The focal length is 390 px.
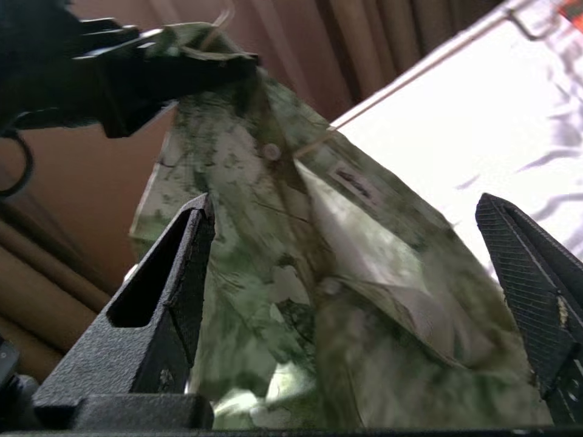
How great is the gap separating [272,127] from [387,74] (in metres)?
1.531

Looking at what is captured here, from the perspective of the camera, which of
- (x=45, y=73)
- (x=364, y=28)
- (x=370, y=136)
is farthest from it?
(x=364, y=28)

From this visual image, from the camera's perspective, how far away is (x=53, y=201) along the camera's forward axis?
1284mm

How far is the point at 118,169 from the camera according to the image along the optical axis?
1.380m

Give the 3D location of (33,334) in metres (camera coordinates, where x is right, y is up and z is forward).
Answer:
(-0.794, -0.358, 1.249)

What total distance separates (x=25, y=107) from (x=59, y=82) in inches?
1.17

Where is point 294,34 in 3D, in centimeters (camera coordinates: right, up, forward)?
(1.5, 75.6, 159.7)

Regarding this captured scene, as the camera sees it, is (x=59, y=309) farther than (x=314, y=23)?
No

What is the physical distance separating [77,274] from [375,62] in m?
1.386

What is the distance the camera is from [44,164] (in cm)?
124.9

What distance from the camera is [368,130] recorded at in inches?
31.96

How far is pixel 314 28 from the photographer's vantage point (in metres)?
1.619

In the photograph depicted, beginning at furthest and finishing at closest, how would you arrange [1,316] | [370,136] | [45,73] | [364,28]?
[364,28] > [1,316] > [370,136] > [45,73]

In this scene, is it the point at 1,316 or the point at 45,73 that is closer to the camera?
the point at 45,73

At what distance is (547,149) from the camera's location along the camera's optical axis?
551 millimetres

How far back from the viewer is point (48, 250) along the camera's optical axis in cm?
130.1

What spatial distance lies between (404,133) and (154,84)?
0.586 metres

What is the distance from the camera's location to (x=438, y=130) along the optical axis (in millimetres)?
709

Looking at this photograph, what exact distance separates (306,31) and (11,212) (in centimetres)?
123.9

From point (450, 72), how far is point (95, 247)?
1247 millimetres

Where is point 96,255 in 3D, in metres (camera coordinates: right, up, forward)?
(-0.678, -0.130, 1.404)

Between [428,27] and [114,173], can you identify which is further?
[428,27]

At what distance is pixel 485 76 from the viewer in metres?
0.772
